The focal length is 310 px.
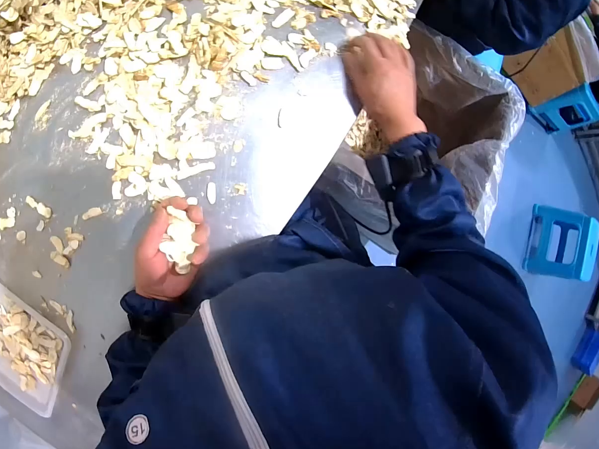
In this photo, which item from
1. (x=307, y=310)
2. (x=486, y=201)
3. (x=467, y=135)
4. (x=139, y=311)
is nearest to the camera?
(x=307, y=310)

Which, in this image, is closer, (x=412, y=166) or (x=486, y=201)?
(x=412, y=166)

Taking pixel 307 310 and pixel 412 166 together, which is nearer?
pixel 307 310

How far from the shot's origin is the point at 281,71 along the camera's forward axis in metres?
0.400

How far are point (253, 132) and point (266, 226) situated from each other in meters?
0.132

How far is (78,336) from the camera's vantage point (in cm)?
38.6

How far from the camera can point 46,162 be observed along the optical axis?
342mm

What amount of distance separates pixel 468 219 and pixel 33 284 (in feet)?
2.169

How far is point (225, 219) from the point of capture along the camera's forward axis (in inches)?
16.20

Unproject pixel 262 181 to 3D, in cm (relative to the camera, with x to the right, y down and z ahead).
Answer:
(-5.0, -5.9, 41.8)

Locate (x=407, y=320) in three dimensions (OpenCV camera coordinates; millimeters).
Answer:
(78, 67, 199)

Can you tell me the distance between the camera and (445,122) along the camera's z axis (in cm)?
84.0

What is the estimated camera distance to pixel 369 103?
40.5cm

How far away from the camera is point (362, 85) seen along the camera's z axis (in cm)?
39.7

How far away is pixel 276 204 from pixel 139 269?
205 mm

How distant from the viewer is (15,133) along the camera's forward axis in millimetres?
317

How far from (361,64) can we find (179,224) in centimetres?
33.5

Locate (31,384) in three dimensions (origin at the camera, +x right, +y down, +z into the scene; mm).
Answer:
(-492, 343, 363)

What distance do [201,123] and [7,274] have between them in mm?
439

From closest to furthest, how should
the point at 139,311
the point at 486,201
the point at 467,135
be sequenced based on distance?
the point at 139,311, the point at 486,201, the point at 467,135

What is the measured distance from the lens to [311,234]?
0.435m

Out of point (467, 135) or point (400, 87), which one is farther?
point (467, 135)

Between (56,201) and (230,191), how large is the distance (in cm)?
27.6
